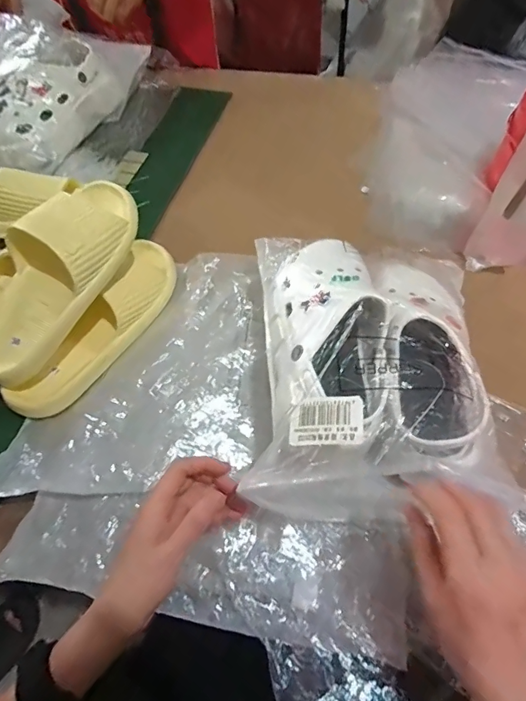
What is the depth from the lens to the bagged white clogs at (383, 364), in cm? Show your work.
Edges: (237, 491), (522, 491)
Physical size across the view ≈ 26.6 cm
Apparent size = 522 - 237 = 285 px
Focal length ≈ 420 px
Depth = focal length · physical size / apparent size = 420 · 26.6 / 285 = 39.2 cm
